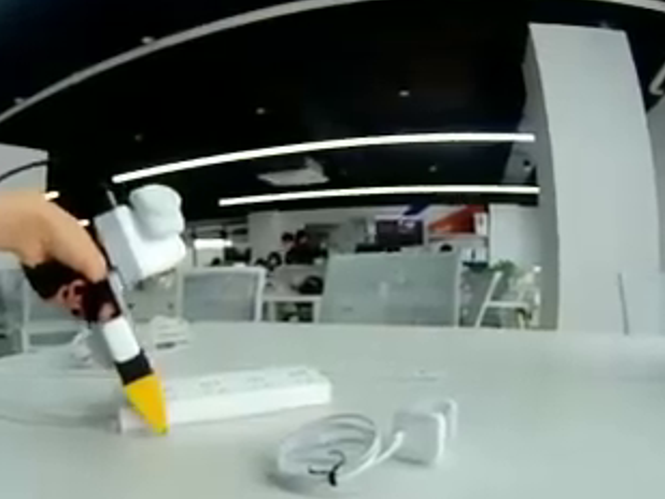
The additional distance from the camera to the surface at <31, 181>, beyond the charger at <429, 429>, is 391 cm.
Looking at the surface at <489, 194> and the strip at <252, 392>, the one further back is the surface at <489, 194>.
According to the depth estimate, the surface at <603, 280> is 233 cm from the camera.
